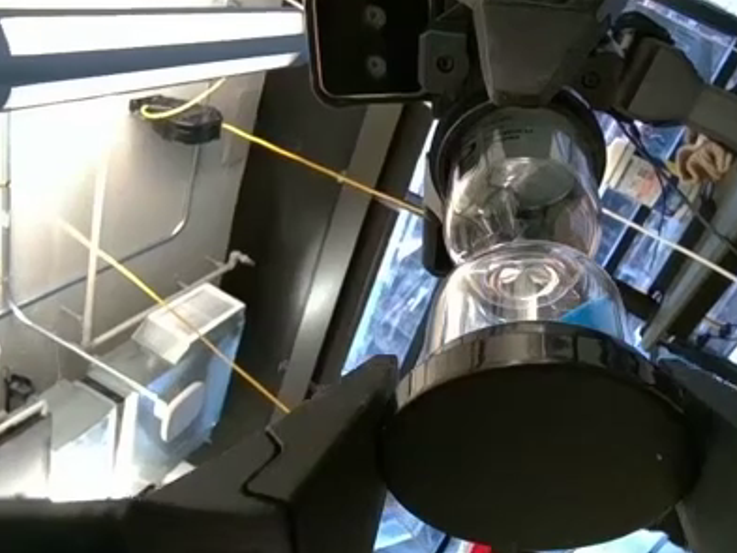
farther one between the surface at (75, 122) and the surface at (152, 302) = surface at (152, 302)
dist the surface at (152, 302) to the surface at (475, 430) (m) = 3.9
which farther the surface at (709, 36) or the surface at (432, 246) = surface at (709, 36)
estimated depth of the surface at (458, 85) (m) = 0.2
